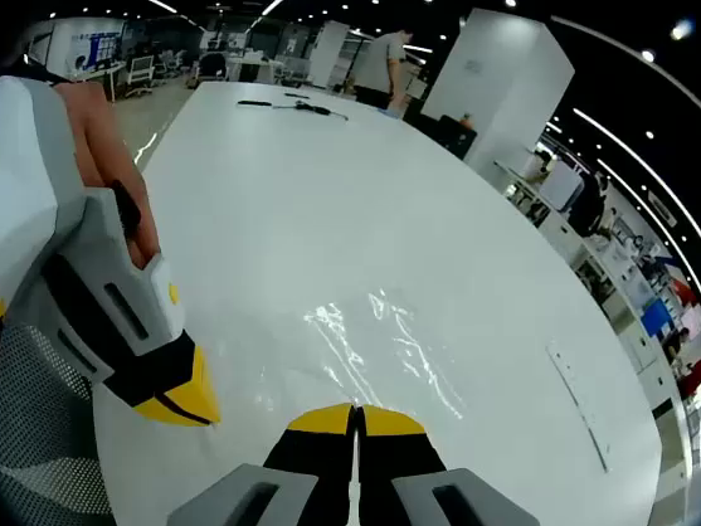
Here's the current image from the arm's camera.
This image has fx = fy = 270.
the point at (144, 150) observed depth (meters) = 1.658
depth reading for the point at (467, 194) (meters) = 0.753
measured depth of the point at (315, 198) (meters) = 0.415
